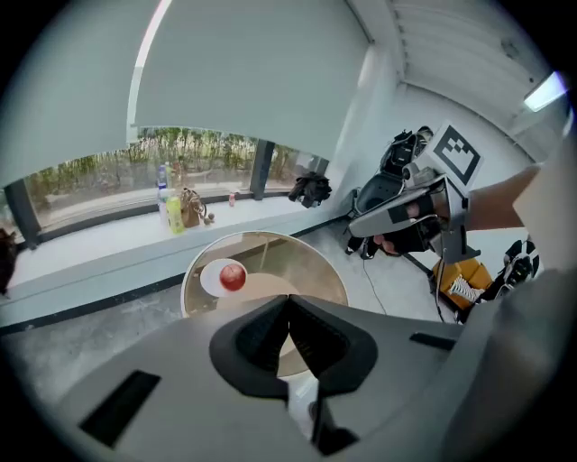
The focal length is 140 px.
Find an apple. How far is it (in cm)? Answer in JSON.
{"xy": [233, 276], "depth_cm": 37.4}
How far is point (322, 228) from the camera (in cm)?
193.2
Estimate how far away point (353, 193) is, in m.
2.04
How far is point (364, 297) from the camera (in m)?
1.10
